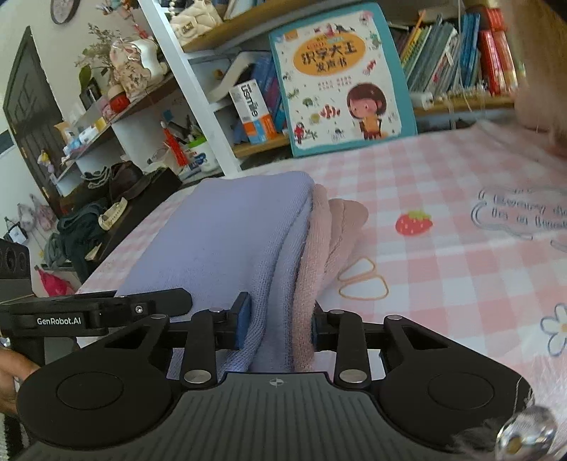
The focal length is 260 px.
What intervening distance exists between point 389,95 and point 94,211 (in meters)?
0.772

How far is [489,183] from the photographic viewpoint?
22.7cm

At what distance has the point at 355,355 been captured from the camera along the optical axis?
0.224ft

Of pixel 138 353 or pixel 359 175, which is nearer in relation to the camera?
pixel 138 353

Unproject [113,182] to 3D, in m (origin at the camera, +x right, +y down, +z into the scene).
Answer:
(-0.458, -0.155, 0.644)

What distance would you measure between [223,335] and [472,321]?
157 mm

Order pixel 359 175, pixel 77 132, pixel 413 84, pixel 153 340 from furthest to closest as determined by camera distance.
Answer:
pixel 77 132 > pixel 413 84 > pixel 359 175 > pixel 153 340

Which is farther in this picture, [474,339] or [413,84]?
[413,84]

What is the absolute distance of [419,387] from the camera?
0.161ft

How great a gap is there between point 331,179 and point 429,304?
10.20 inches

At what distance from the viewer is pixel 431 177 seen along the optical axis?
28.6 cm

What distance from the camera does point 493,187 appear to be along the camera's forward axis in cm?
21.8

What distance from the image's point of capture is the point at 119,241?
0.561 m

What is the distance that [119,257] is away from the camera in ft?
1.583

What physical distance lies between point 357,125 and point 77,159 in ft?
3.743

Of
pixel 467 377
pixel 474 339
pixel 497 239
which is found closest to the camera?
pixel 467 377

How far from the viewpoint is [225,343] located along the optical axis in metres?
0.093

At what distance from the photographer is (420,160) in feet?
1.071

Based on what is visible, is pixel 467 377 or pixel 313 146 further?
pixel 313 146

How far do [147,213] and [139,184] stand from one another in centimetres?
8.5

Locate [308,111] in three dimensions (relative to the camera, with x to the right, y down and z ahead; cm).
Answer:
(6.4, -24.3, 47.1)

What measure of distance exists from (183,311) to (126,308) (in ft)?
0.117

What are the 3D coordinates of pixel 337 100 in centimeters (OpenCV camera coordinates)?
(11.5, -25.2, 43.5)
